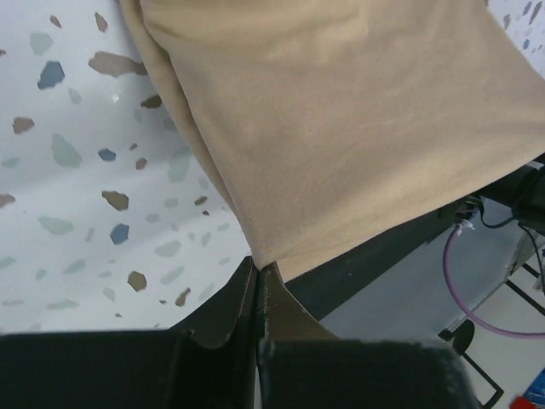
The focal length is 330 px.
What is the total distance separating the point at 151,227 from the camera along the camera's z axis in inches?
9.32

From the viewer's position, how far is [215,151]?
0.162 metres

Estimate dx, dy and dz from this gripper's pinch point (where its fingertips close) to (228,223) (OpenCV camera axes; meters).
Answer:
(-0.033, -0.011, 0.128)

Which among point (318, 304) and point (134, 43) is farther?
point (318, 304)

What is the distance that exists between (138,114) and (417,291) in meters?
0.541

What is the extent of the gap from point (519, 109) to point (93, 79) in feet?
0.848

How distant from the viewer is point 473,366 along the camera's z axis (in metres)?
2.046

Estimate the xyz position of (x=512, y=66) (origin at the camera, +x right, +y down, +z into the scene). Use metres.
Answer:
(0.160, -0.096, 0.224)

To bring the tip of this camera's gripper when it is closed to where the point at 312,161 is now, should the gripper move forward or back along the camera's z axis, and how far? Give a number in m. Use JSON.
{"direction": "forward", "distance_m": 0.020}

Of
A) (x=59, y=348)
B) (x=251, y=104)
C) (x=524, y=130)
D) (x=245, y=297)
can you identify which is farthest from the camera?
(x=524, y=130)

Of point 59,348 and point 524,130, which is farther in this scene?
point 524,130

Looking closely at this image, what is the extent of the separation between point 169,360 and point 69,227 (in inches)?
8.23

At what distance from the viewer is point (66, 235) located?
0.674 feet

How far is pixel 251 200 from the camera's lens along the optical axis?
0.152 meters

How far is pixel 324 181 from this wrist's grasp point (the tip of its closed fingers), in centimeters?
5.1

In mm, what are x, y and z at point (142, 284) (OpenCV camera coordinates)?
(-104, 59, 254)

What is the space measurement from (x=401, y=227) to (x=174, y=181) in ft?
1.051

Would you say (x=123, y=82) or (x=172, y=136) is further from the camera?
(x=172, y=136)

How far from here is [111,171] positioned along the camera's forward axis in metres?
0.204

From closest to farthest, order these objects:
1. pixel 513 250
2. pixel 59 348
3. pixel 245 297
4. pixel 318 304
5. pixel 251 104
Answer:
pixel 59 348
pixel 245 297
pixel 251 104
pixel 318 304
pixel 513 250

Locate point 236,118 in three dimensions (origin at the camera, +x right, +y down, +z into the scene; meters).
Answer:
(-0.021, -0.045, 0.169)

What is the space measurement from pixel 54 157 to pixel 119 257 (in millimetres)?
82

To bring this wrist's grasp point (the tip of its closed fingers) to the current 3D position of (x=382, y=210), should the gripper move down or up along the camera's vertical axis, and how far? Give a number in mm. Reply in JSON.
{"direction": "up", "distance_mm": 23}

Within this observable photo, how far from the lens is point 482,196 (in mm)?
489

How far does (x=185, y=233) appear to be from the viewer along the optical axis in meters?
0.256

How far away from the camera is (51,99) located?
6.70 inches

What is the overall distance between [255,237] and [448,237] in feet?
1.653
